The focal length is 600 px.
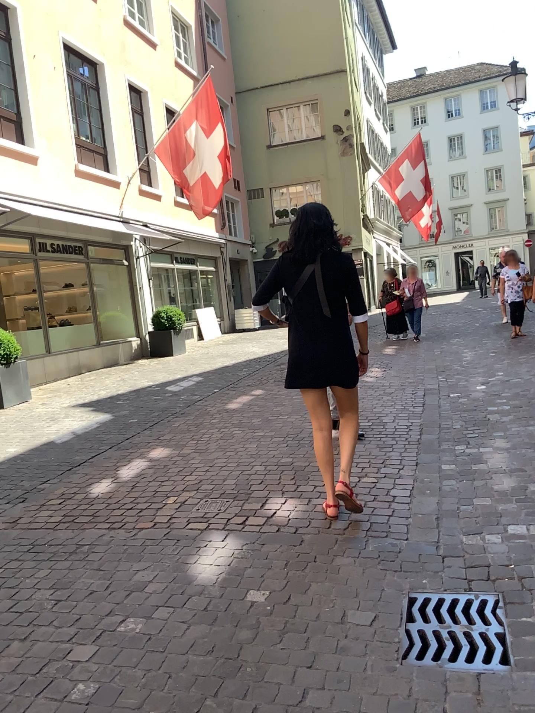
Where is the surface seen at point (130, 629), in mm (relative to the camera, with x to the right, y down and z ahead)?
(-543, 1085, 2348)

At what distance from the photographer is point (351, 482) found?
3895 millimetres

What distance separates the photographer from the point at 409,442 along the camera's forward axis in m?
4.66

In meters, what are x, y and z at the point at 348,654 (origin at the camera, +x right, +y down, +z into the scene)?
(0.28, 1.06, 2.11)

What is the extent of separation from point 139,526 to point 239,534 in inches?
25.1

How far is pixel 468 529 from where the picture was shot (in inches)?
120

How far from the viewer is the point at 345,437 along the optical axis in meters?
3.32

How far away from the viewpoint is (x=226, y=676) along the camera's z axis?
2.02 meters

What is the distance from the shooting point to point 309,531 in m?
3.16

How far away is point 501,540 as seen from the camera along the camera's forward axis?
2861 mm

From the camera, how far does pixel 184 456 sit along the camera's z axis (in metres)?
4.86

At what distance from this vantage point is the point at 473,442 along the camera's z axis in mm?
4430

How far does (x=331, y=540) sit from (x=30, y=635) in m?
1.45

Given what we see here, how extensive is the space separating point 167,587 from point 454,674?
127cm

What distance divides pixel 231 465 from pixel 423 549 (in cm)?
191

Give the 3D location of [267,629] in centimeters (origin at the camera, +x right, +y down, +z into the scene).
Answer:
(0, 106, 229)

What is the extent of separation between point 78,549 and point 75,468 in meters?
1.79
